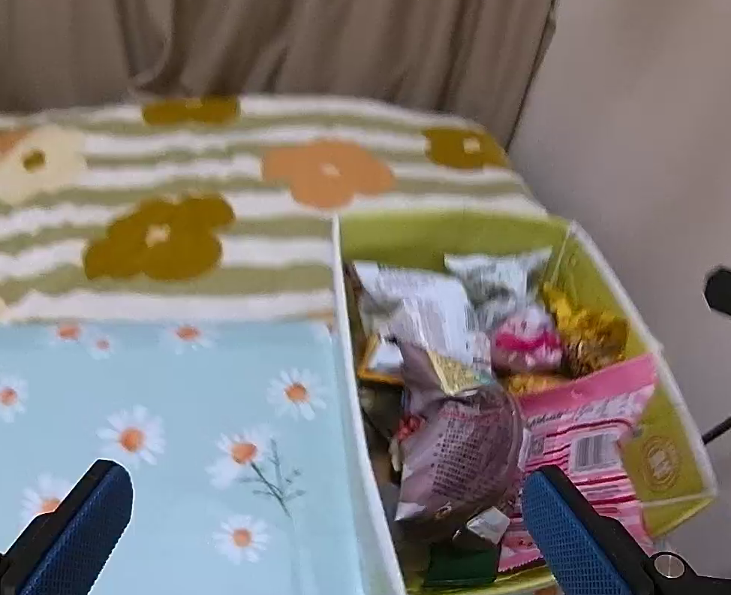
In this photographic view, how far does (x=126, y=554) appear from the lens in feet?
0.895

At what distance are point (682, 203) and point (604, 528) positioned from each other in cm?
97.9

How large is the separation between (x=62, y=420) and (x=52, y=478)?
0.057m

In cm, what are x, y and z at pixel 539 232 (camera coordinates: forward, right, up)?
(44.4, 17.8, 6.8)

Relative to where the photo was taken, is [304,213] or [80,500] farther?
[304,213]

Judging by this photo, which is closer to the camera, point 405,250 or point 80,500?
point 80,500

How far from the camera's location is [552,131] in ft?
4.059

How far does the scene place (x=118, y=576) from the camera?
25.8cm

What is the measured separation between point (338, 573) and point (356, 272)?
0.235m

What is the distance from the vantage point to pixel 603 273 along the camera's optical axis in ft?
1.298

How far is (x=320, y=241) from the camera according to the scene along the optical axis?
2.790 ft

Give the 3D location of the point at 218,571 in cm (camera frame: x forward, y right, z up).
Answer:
(28.3, -10.6, -20.1)

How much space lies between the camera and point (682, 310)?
0.794 m

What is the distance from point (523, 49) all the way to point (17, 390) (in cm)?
149.3

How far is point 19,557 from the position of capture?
5.7 centimetres

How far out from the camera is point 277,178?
0.963 meters

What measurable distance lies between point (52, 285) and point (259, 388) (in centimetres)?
50.2

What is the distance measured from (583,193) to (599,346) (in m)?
0.930

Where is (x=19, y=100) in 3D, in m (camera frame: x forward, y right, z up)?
(1.154, -1.170, 0.723)

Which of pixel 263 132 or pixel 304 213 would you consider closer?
pixel 304 213

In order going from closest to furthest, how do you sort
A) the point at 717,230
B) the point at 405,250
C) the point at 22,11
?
the point at 405,250
the point at 717,230
the point at 22,11

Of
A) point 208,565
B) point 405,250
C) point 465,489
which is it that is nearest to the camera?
point 465,489

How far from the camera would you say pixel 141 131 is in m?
1.022
